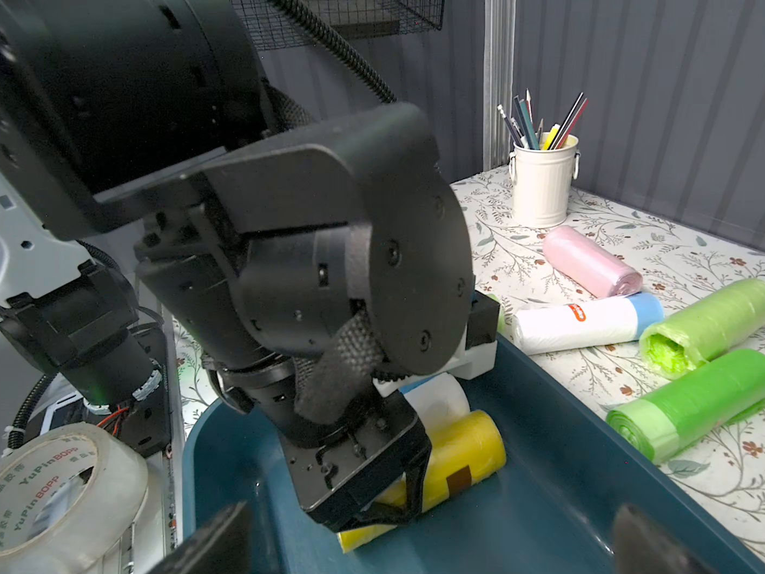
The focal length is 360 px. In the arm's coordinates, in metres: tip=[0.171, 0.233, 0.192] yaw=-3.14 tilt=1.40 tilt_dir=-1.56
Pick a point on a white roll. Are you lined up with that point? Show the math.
White roll: pixel (12, 556)
Where the gripper would land if it went straight down: below the image
Error right in the image ≈ -0.286 m
Error up in the image ≈ 0.055 m
Image right, in the arm's axes = (cos(yaw), sin(yaw)) = (cos(-3.14), sin(-3.14)) = (-1.000, -0.002)
Image up, in the arm's axes = (-sin(yaw), cos(yaw)) = (0.002, -1.000)
Move = error right × image right + error up × image up = -0.286 × (-1.000, -0.002) + 0.055 × (0.002, -1.000) = (0.286, -0.054) m
New position = tip + move = (0.171, 0.233) + (0.286, -0.054) = (0.457, 0.179) m
Length of the move = √(0.286² + (-0.054)²) = 0.291 m
Lined up (within 0.02 m)? 0.291 ≥ 0.02, so no
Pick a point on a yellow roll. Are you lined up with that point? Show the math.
Yellow roll: pixel (467, 456)
Where the gripper would land if it went straight down: below the image
Error right in the image ≈ 0.012 m
Error up in the image ≈ 0.110 m
Image right, in the arm's axes = (cos(yaw), sin(yaw)) = (cos(-3.14), sin(-3.14)) = (-1.000, -0.002)
Image up, in the arm's axes = (-sin(yaw), cos(yaw)) = (0.002, -1.000)
Move = error right × image right + error up × image up = 0.012 × (-1.000, -0.002) + 0.110 × (0.002, -1.000) = (-0.012, -0.110) m
New position = tip + move = (0.171, 0.233) + (-0.012, -0.110) = (0.159, 0.123) m
Length of the move = √((-0.012)² + (-0.110)²) = 0.111 m
Lined up (within 0.02 m)? 0.111 ≥ 0.02, so no
